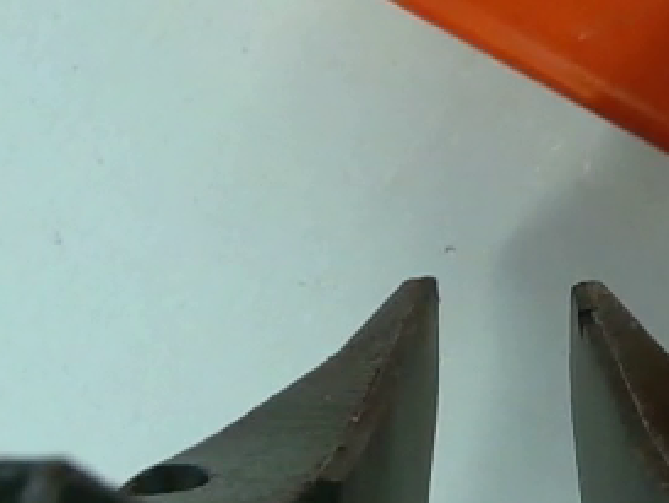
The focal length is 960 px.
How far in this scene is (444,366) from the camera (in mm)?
194

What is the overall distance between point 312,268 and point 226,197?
2.4 cm

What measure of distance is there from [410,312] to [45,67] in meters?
0.12

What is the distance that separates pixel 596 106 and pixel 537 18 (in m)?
0.01

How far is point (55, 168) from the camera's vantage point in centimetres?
21.9

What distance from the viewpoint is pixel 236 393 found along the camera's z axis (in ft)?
0.69

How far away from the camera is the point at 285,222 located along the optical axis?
0.20 metres

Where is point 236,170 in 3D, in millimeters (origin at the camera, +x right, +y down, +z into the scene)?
(-20, -17, 204)

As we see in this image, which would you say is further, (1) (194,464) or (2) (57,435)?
(2) (57,435)

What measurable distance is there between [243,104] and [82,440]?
0.272 feet

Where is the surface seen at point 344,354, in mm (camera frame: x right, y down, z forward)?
(1, 12, 113)

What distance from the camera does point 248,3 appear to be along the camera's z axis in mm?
199

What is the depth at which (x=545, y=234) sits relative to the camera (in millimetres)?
184

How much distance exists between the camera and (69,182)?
21.9 centimetres

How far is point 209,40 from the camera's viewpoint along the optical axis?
8.00 inches

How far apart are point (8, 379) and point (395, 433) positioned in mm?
152

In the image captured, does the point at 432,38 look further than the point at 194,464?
Yes

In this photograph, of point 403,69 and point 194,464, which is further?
point 403,69

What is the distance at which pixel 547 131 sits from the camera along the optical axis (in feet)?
0.59

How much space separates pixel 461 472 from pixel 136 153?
95 millimetres

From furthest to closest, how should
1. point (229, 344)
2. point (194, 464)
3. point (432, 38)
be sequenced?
point (229, 344) > point (432, 38) > point (194, 464)

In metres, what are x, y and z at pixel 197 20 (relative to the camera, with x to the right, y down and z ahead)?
(-0.028, -0.048, 0.204)

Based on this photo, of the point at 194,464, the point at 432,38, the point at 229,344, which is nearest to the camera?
the point at 194,464
